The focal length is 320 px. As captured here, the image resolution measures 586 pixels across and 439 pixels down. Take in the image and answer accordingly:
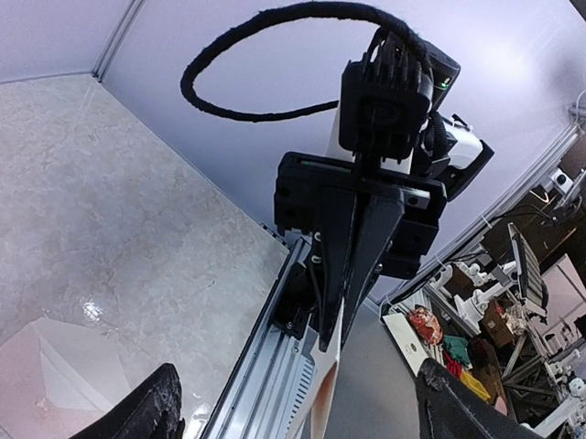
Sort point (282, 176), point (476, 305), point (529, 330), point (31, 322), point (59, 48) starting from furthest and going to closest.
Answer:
point (529, 330) → point (476, 305) → point (59, 48) → point (31, 322) → point (282, 176)

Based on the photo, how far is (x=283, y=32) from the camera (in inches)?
24.73

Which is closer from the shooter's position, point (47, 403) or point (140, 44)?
point (47, 403)

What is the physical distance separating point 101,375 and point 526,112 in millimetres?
897

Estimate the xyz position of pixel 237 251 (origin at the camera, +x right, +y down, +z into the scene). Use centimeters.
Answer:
(-10.9, 6.0, 62.0)

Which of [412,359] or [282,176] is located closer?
[282,176]

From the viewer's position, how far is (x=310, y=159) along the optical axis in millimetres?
186

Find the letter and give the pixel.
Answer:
(322, 394)

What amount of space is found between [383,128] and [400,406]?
655 millimetres

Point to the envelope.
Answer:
[55,370]

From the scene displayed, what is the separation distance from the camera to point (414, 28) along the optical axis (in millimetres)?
567

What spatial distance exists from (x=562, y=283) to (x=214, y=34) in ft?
15.42

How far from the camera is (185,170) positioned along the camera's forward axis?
0.69m

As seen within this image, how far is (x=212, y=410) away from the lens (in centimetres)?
35.3

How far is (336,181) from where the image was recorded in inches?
6.87

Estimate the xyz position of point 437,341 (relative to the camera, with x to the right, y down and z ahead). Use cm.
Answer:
(41.1, 34.9, 82.3)

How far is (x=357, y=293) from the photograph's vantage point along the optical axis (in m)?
0.14

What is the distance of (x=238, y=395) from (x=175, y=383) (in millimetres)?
355

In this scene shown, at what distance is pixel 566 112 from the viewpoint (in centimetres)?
54.1
